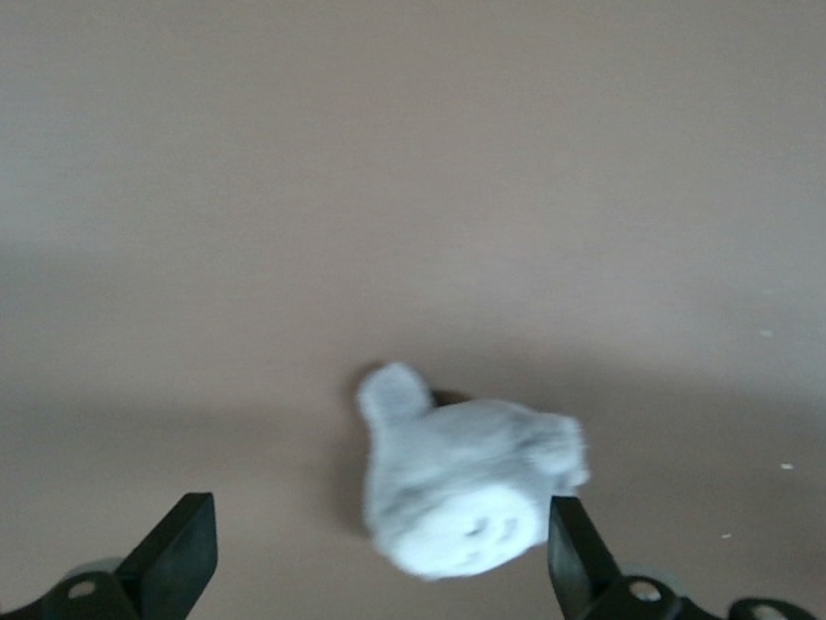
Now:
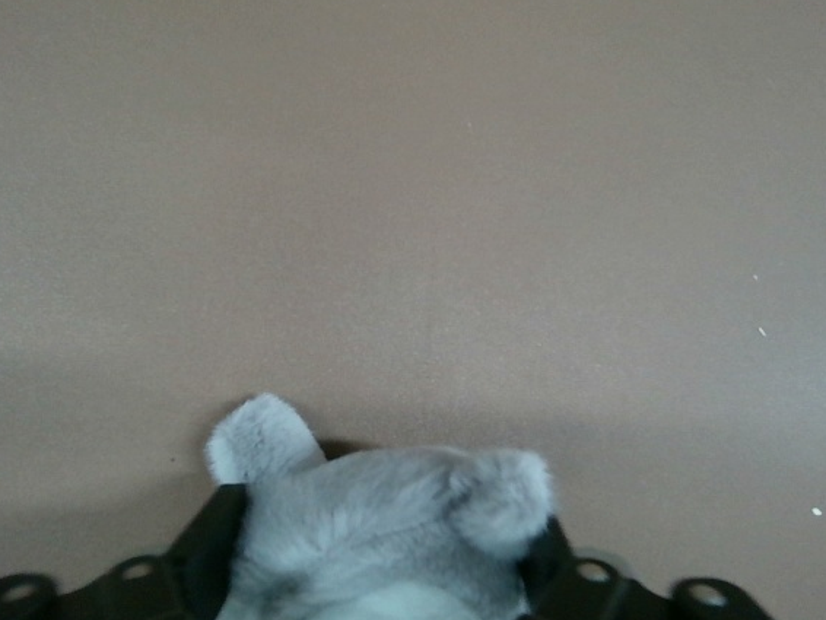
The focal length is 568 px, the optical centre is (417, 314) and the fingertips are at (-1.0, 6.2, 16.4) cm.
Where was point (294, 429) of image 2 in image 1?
[418, 387]
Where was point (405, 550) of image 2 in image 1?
[493, 469]
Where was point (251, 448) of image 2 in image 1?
[389, 401]
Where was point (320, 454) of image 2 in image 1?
[434, 401]
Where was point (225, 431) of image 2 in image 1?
[370, 388]
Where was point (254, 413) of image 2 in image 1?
[390, 378]
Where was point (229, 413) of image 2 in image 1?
[371, 374]
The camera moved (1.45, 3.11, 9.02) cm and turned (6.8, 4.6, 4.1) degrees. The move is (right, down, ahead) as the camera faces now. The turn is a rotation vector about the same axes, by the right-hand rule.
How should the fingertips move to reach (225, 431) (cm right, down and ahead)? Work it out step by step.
Match in image 1: (370, 388)
Lens distortion: small
Without the rotation = (370, 388) rotated by (-6.8, -4.6, -4.1) degrees = (330, 464)
Disparity in x = 330 − 225 = 105 px
Pixels from centre = 330 − 417 = -87 px
Depth = (focal length × move right − pixels from centre × move ahead) / disparity = (568 × 1.45 − (-87) × 9.02) / 105 = (823.6 − (-784.74)) / 105 = 1608.34 / 105 = 15.3 cm
Right of the camera = (x − centre x) × depth / focal length = (225 − 417) × 15.3 / 568 = -5.2 cm
Down from the camera = (y − centre y) × depth / focal length = (431 − 314) × 15.3 / 568 = 3.2 cm
From the fingertips = (right, down, depth) − fingertips = (-5.2, 3.2, 15.3) − (-1.0, 6.2, 16.4) = (-4.2, -3.0, -1.1) cm
If I closed now, would that point be between the fingertips? no
